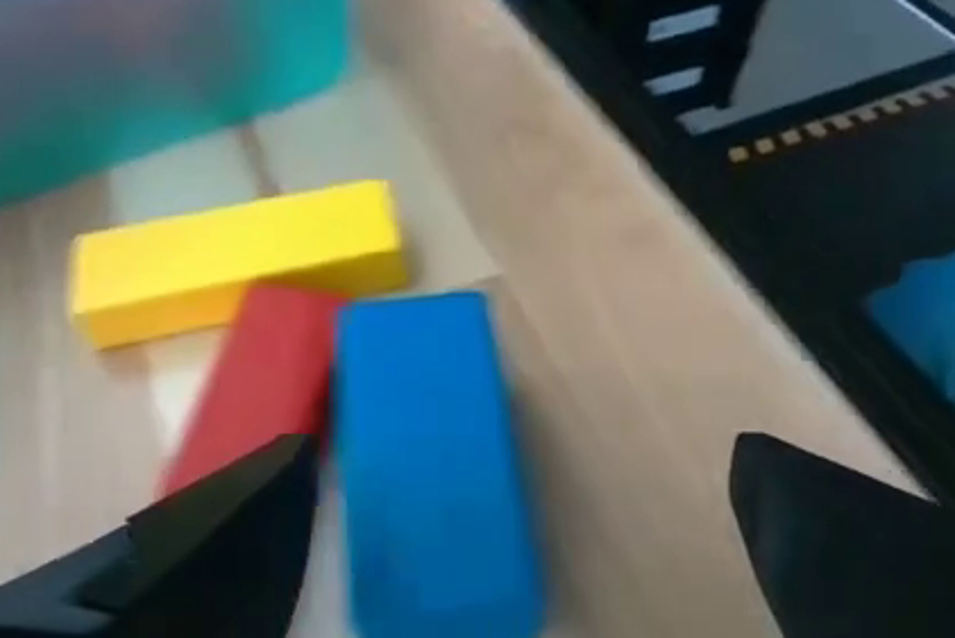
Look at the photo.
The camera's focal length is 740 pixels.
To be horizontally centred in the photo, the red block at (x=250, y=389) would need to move right.
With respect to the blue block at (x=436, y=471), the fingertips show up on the right side of the frame.
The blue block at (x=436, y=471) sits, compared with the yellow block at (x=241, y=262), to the right in the photo.
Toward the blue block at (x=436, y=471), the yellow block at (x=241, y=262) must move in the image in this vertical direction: down.
